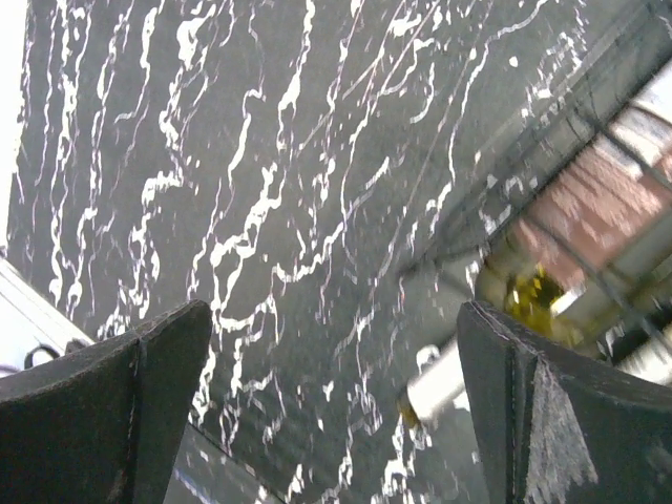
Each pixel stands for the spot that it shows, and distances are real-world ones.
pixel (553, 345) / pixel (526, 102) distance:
22.2 centimetres
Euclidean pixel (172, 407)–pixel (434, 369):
18.5 centimetres
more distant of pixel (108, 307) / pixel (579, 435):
pixel (108, 307)
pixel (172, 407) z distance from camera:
12.0 centimetres
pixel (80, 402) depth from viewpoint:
7.9 centimetres
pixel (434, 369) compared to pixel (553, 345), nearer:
pixel (553, 345)
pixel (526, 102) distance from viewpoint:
27.7 centimetres
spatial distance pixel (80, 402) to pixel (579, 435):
8.3 centimetres
